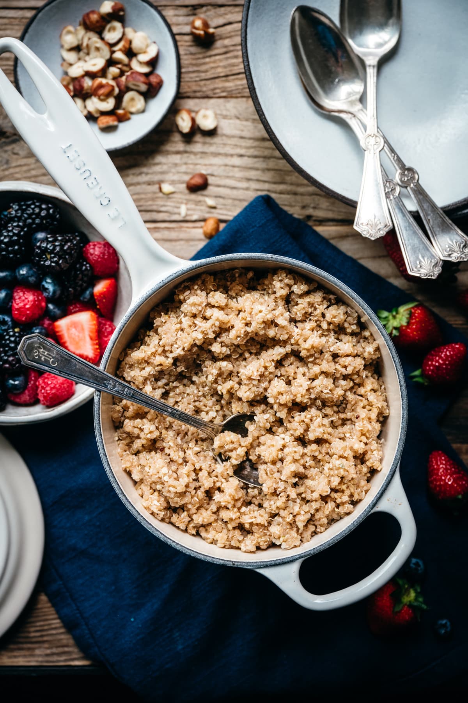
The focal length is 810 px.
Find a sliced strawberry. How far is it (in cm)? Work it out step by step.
Location: (79, 334)
Edge pixels: (66, 315), (96, 361)
Size in the image = √((96 − 66)² + (361 − 315)²) = 55 px
Physical size ≈ 3.6 cm
Depth = focal length × physical size / size in the image = 810 × 3.6 / 55 = 53.0 cm
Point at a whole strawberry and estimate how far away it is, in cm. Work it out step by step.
Location: (412, 327)
Edge pixels: (377, 311), (441, 341)
Size in the image = √((441 − 377)² + (341 − 311)²) = 71 px
Physical size ≈ 4.6 cm
Depth = focal length × physical size / size in the image = 810 × 4.6 / 71 = 52.5 cm
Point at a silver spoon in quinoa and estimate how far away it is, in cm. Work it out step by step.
Location: (113, 385)
Edge pixels: (20, 343), (256, 470)
Size in the image = √((256 − 20)² + (470 − 343)²) = 268 px
Physical size ≈ 14.5 cm
Depth = focal length × physical size / size in the image = 810 × 14.5 / 268 = 43.8 cm
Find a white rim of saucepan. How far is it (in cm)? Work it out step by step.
Location: (237, 261)
Edge pixels: (237, 565), (266, 255)
Size in the image = √((266 − 237)² + (565 − 255)²) = 311 px
Physical size ≈ 17.4 cm
Depth = focal length × physical size / size in the image = 810 × 17.4 / 311 = 45.3 cm
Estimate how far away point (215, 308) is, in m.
0.471
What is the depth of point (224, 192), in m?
0.551
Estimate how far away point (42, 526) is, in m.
0.542
